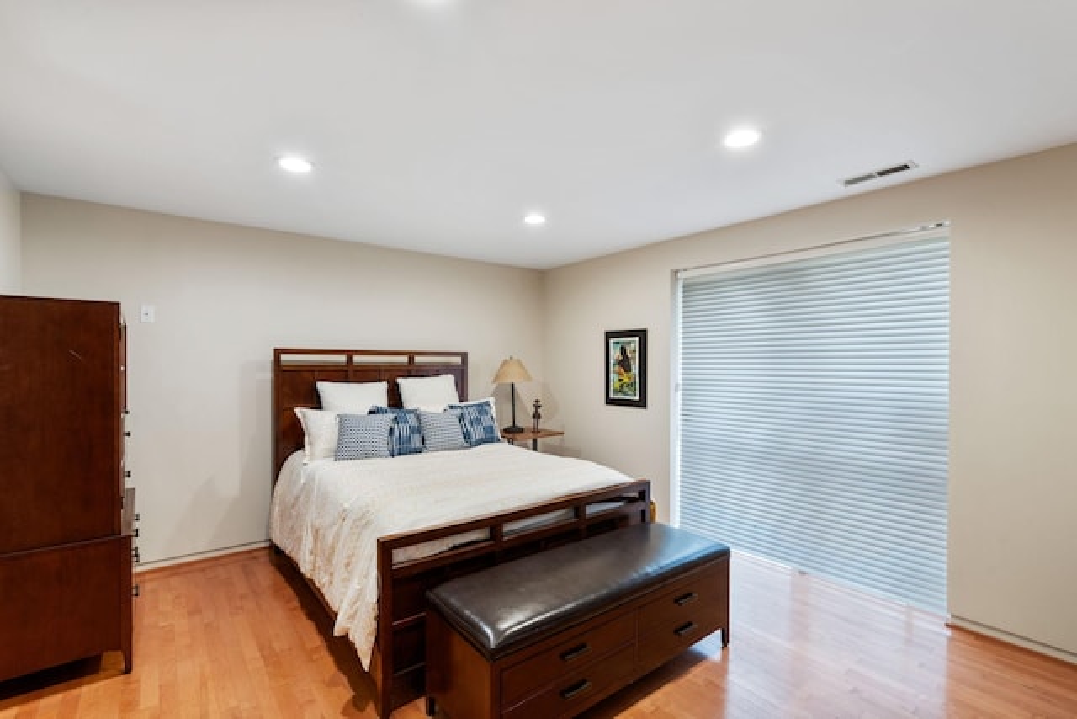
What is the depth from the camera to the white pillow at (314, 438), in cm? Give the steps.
Opposite edges: (316, 409), (316, 461)
Real size across the view ≈ 33.9 cm
Size in pixels = 461 − 409 = 52 px
Focal length ≈ 500 px
Distance from the camera = focal length × real size ÷ size in pixels = 500 × 33.9 ÷ 52 = 326.0 cm
